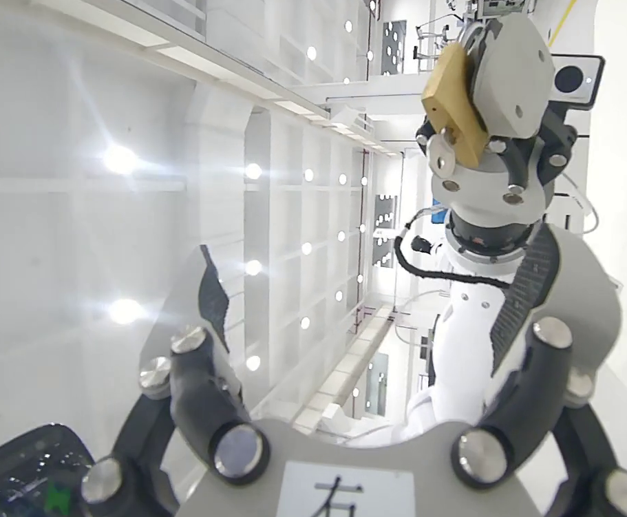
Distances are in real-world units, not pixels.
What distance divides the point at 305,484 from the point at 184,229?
170.47 inches

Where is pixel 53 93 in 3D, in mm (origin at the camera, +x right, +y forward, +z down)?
(-2213, 2777, -1395)

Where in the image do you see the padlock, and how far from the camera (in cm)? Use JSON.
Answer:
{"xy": [452, 98], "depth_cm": 14.7}

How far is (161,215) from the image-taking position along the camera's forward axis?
12.535 ft

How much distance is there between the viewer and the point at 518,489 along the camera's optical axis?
0.061 m

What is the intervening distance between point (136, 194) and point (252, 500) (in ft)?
13.002

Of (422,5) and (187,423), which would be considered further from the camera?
(422,5)

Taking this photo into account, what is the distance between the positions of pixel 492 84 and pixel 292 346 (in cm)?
609.4

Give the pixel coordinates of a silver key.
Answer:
[441,153]

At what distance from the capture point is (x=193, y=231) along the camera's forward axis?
4075 millimetres

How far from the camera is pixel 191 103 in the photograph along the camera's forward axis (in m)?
3.749

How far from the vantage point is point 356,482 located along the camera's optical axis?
0.210 ft

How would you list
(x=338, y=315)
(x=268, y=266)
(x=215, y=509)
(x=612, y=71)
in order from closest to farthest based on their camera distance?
1. (x=215, y=509)
2. (x=612, y=71)
3. (x=268, y=266)
4. (x=338, y=315)

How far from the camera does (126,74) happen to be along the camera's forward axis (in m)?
3.245

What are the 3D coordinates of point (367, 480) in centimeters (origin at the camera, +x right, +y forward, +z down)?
(1.1, 6.4, 4.2)

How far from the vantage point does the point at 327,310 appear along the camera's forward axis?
680.0 centimetres

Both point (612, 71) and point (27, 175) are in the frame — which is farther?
point (27, 175)

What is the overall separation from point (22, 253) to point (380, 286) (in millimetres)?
6094

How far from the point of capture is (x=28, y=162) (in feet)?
8.940
